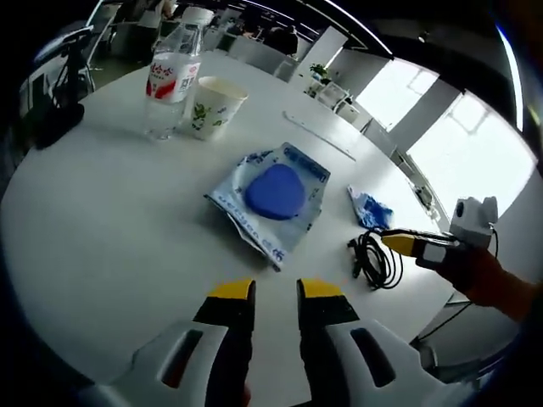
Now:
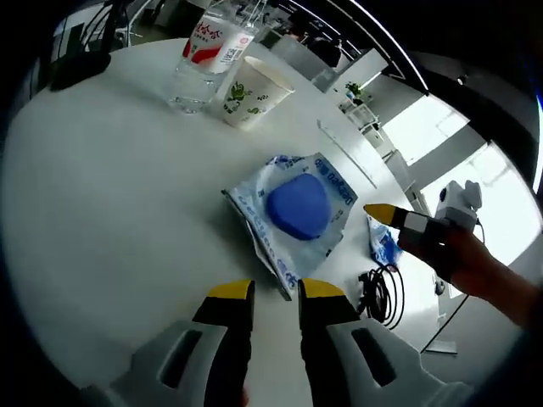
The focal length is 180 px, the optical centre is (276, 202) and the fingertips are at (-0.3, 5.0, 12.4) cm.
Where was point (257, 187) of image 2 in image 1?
[233, 186]
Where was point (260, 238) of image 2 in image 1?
[243, 225]
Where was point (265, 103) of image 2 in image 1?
[226, 114]
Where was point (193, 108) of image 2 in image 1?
[166, 134]
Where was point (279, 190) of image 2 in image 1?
[254, 183]
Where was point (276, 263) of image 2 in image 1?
[262, 242]
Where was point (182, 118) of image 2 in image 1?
[158, 144]
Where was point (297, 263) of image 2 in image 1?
[281, 240]
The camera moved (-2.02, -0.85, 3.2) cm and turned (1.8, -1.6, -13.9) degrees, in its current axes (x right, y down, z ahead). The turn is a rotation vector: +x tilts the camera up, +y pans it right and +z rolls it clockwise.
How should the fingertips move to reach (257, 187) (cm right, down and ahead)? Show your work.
In image 1: (233, 186)
Lens distortion: too large to triangulate
Estimated depth ≈ 16.8 cm
Right of the camera = (x − centre x) × depth / focal length = (257 − 276) × 16.8 / 180 = -1.8 cm
Down from the camera = (y − centre y) × depth / focal length = (187 − 202) × 16.8 / 180 = -1.4 cm
From the fingertips = (right, down, depth) − fingertips = (-1.8, -1.4, 16.8) − (-0.3, 5.0, 12.4) = (-1.5, -6.4, 4.4) cm
Between the fingers? no
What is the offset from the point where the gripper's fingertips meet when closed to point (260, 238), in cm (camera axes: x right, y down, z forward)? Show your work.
In image 1: (243, 225)
Lens distortion: too large to triangulate
Estimated depth ≈ 13.1 cm
Right of the camera = (x − centre x) × depth / focal length = (260 − 276) × 13.1 / 180 = -1.2 cm
Down from the camera = (y − centre y) × depth / focal length = (238 − 202) × 13.1 / 180 = 2.6 cm
From the fingertips = (right, down, depth) − fingertips = (-1.2, 2.6, 13.1) − (-0.3, 5.0, 12.4) = (-0.9, -2.4, 0.7) cm
Between the fingers? no
